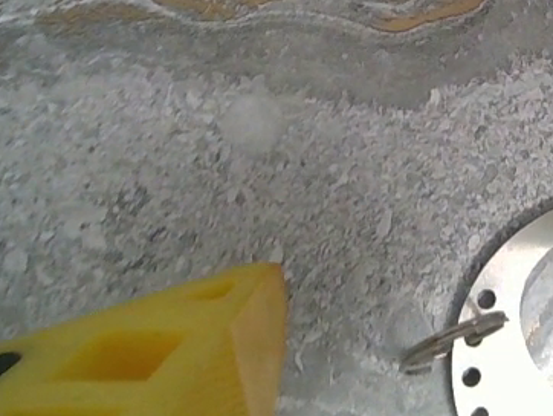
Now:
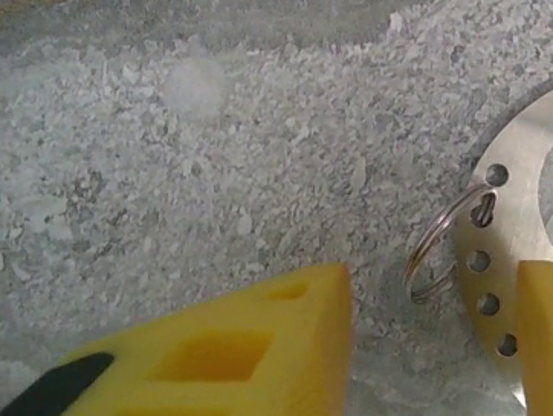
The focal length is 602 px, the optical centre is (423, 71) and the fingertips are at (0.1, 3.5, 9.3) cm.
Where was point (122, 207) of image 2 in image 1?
[162, 224]
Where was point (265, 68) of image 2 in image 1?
[318, 116]
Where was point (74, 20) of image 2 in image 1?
[148, 40]
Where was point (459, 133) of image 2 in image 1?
[472, 200]
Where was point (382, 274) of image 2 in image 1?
[391, 316]
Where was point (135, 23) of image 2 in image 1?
[206, 54]
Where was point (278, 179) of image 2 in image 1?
[314, 218]
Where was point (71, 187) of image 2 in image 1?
[113, 198]
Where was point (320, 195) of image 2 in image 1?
[348, 237]
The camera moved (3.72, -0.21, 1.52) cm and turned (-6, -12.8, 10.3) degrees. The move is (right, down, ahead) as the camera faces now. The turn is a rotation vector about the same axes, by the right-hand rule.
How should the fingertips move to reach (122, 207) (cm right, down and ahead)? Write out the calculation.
Same point in image 1: (162, 224)
Lens distortion: small
Without the rotation = (162, 224) rotated by (6, 12.8, -10.3) degrees = (336, 180)
Parallax in x = 336 − 122 = 214 px
Pixels from centre = 336 − 423 = -87 px
Depth = (focal length × move right − pixels from centre × move ahead) / parallax = (602 × 3.72 − (-87) × 1.52) / 214 = (2239.44 − (-132.24)) / 214 = 2371.68 / 214 = 11.1 cm
Right of the camera = (x − centre x) × depth / focal length = (122 − 423) × 11.1 / 602 = -5.5 cm
Down from the camera = (y − centre y) × depth / focal length = (207 − 71) × 11.1 / 602 = 2.5 cm
Offset = (right, down, depth) − fingertips = (-5.5, 2.5, 11.1) − (0.1, 3.5, 9.3) = (-5.6, -1.0, 1.8) cm
Between the fingers? no
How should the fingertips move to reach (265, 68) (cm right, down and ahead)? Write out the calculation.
Same point in image 1: (318, 116)
Lens distortion: small
Without the rotation = (318, 116) rotated by (6, 12.8, -10.3) degrees = (457, 59)
Parallax in x = 457 − 265 = 192 px
Pixels from centre = 457 − 423 = 34 px
Depth = (focal length × move right − pixels from centre × move ahead) / parallax = (602 × 3.72 − 34 × 1.52) / 192 = (2239.44 − 51.68) / 192 = 2187.76 / 192 = 11.4 cm
Right of the camera = (x − centre x) × depth / focal length = (265 − 423) × 11.4 / 602 = -3.0 cm
Down from the camera = (y − centre y) × depth / focal length = (68 − 71) × 11.4 / 602 = -0.1 cm
Offset = (right, down, depth) − fingertips = (-3.0, -0.1, 11.4) − (0.1, 3.5, 9.3) = (-3.1, -3.6, 2.1) cm
Between the fingers? no
